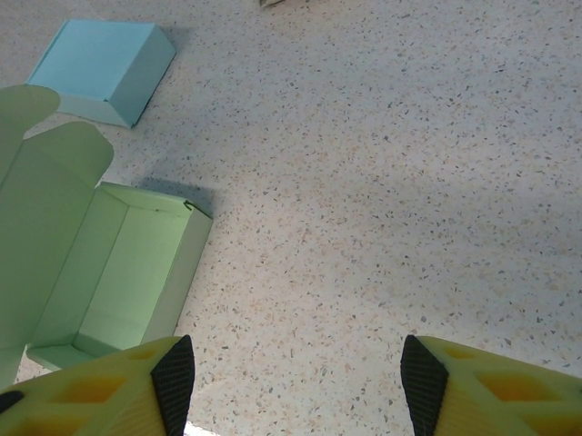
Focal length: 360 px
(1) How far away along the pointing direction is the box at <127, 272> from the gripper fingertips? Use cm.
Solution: 19.8cm
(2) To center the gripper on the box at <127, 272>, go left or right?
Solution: Left
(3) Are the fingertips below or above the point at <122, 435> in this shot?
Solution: Above
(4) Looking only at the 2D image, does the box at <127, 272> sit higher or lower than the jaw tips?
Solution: Higher
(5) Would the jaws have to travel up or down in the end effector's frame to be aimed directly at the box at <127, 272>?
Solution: Down
